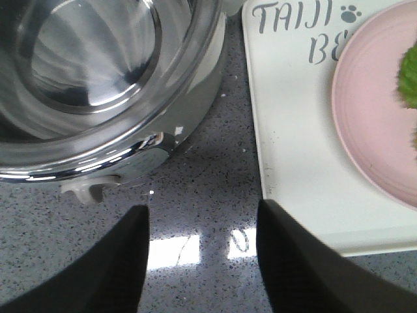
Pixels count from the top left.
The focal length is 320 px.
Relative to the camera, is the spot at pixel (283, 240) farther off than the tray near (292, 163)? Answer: no
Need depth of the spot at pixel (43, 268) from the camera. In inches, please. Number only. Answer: 12.1
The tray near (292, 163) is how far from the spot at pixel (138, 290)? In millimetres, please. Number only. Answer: 227
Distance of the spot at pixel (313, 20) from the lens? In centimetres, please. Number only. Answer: 32.6
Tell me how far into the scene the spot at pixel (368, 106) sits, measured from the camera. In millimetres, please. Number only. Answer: 311
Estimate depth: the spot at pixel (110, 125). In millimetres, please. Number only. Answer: 187
